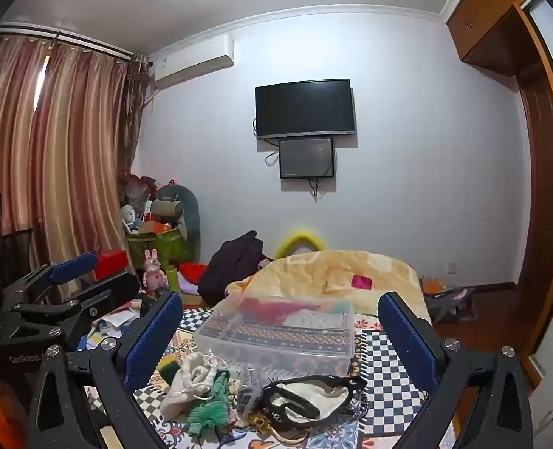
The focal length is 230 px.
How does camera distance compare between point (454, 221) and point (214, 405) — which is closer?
point (214, 405)

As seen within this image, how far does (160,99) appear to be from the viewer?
1.935 metres

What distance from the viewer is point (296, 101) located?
5.095ft

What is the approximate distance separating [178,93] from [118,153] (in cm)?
82.0

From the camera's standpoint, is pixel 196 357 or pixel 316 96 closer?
pixel 196 357

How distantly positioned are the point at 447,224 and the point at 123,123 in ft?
9.890

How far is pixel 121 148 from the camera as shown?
6.003 ft

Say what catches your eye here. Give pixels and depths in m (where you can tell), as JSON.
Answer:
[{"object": "clear bag", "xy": [247, 391]}, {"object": "folded yellow blanket", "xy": [338, 277], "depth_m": 0.907}, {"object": "white drawstring pouch", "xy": [189, 385], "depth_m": 0.237}, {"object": "clear plastic box", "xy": [278, 330]}]

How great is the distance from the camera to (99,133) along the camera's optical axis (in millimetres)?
1474

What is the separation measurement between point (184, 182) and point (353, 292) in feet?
5.800

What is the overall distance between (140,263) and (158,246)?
291 mm

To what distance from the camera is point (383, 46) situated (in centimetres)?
133.0

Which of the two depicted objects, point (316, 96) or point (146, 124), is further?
point (146, 124)

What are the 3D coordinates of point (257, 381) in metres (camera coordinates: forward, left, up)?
(0.263, 0.026, -0.211)

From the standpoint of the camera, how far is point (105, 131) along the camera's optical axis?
1.547 meters

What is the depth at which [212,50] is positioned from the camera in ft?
5.143

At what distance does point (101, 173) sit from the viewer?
1.534 m

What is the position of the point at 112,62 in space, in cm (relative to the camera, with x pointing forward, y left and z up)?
(143.0, 160.9, 160.0)
